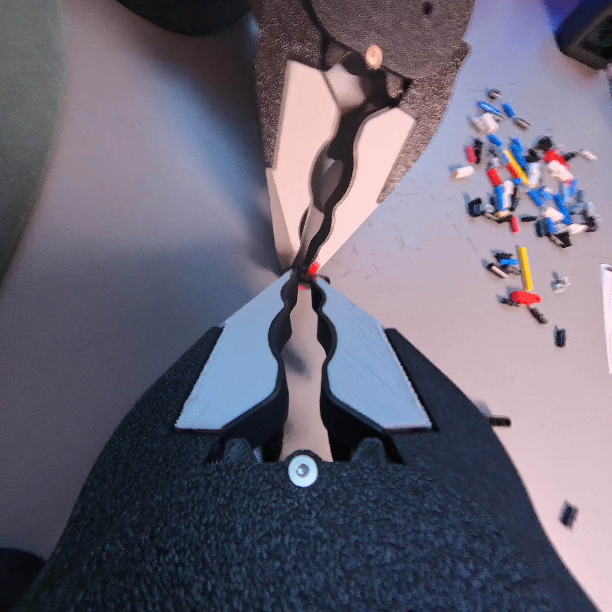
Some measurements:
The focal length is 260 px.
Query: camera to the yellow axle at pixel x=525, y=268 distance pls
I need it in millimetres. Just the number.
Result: 224
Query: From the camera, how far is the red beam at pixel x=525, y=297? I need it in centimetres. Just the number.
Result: 21.2
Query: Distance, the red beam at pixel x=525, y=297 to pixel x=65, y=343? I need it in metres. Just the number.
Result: 0.317
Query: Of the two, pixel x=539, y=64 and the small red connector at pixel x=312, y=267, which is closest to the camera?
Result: small red connector at pixel x=312, y=267
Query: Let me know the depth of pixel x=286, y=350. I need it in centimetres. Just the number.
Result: 16.2
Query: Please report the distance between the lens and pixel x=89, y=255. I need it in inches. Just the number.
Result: 5.7
